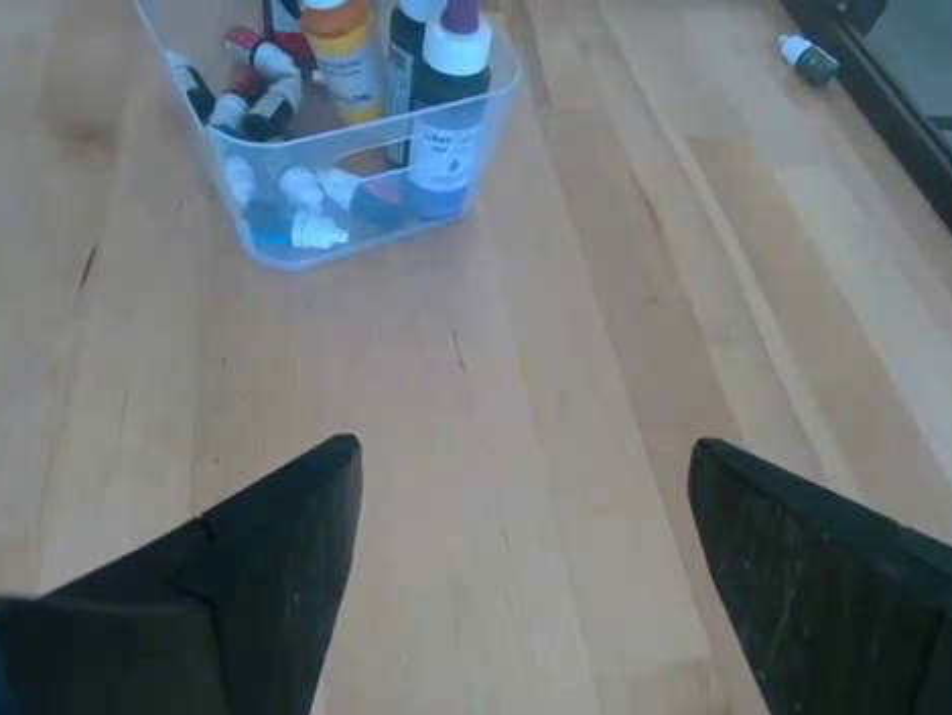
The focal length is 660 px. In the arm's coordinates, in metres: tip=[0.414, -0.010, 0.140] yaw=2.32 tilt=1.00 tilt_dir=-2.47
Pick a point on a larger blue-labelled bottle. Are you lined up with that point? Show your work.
Larger blue-labelled bottle: at (451, 80)
Spot straight below the gripper: (441, 672)
Error right in the picture ~ -0.009 m
Error up in the picture ~ 0.209 m
Picture right, in the arm's axes = (cos(yaw), sin(yaw)) = (cos(2.32), sin(2.32)) = (-0.681, 0.732)
Picture up, in the arm's axes = (-sin(yaw), cos(yaw)) = (-0.732, -0.681)
Move = error right * picture right + error up * picture up = -0.009 * (-0.681, 0.732) + 0.209 * (-0.732, -0.681) = (-0.147, -0.149) m
Target = tip + move = (0.414, -0.010) + (-0.147, -0.149) = (0.267, -0.159) m
Distance to move = sqrt((-0.147)**2 + (-0.149)**2) = 0.209 m
Lined up (within 0.02 m)? 0.209 >= 0.02, so no
